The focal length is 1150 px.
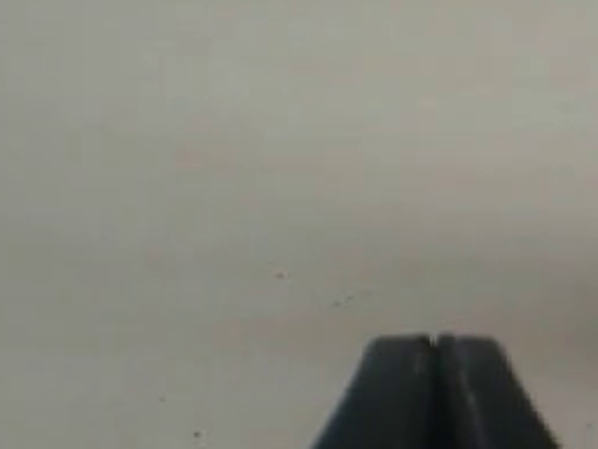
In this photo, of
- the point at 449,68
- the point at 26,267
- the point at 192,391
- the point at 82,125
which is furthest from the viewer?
the point at 449,68

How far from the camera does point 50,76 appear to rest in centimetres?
48.2

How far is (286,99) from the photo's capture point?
473mm

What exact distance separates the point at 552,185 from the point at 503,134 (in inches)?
1.40

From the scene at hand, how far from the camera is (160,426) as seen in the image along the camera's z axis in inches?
13.59

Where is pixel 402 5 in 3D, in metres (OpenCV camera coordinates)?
(0.048, -0.103, 0.534)

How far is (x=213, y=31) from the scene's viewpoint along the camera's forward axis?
51.2cm

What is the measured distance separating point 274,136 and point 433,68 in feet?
0.28

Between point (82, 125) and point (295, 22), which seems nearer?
point (82, 125)

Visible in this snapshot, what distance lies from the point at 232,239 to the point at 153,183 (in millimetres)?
43

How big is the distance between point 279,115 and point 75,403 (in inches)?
6.15

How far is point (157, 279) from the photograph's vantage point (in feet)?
1.28

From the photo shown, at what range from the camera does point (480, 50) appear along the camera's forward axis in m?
0.51

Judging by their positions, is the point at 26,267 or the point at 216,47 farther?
the point at 216,47

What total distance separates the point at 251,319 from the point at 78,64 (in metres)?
0.17

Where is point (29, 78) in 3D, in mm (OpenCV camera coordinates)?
(-109, -60, 482)

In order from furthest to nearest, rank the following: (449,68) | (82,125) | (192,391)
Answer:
(449,68) → (82,125) → (192,391)

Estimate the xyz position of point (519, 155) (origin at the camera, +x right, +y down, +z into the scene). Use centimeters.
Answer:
(8.6, -2.7, 44.5)

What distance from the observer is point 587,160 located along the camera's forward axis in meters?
0.45

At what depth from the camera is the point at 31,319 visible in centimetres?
37.7

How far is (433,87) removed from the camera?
18.95 inches

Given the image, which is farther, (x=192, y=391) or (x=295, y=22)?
(x=295, y=22)

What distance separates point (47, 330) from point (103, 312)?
0.058 ft
